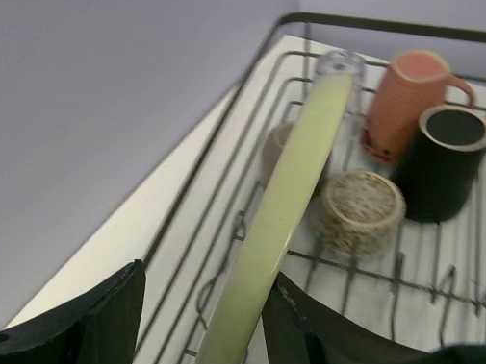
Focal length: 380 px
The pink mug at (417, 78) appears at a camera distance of 30.6 cm.
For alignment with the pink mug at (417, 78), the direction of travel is right.
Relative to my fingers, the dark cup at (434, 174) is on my right.
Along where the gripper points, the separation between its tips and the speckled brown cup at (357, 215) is 11.5 cm.
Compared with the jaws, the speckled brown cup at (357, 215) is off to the right.
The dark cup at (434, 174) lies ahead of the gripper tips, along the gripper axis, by 13.7 cm.
